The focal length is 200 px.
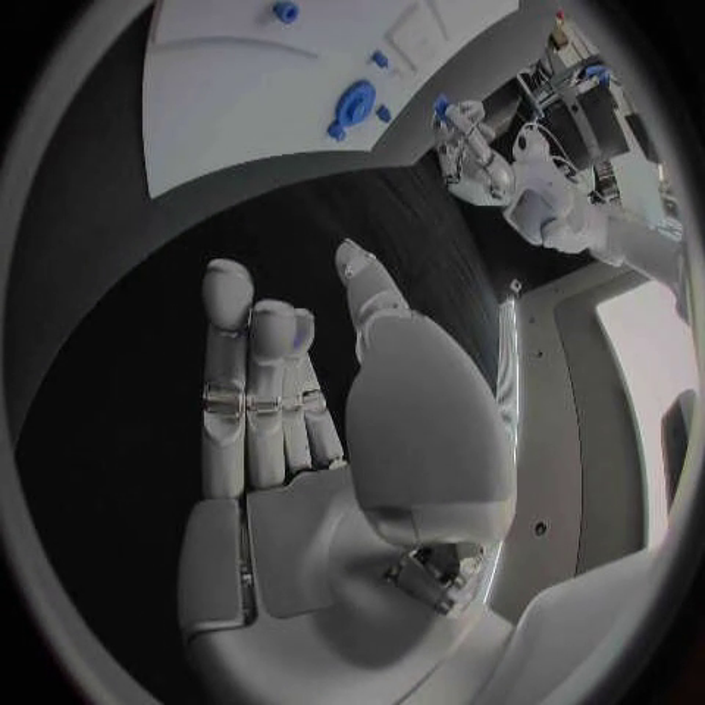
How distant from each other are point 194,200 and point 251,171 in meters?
0.077

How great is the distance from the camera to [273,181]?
242 mm

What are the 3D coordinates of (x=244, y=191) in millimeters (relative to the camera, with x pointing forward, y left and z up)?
(213, 139, 173)

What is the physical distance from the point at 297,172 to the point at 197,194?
0.168 meters

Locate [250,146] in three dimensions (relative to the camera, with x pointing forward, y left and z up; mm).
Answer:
(153, 103, 176)

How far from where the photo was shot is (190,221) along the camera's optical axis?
17.2cm

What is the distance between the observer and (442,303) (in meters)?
1.338

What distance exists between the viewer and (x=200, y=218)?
18.2 cm

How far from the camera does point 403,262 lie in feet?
3.672

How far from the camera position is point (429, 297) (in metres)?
1.237

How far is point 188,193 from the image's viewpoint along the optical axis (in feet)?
0.465

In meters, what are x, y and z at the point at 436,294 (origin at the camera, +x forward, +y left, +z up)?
(1.305, -0.643, 0.326)

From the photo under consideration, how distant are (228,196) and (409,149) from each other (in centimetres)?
55.0

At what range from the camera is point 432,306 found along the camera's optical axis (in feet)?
4.081

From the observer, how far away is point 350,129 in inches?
9.35

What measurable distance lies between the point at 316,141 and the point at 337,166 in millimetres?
129
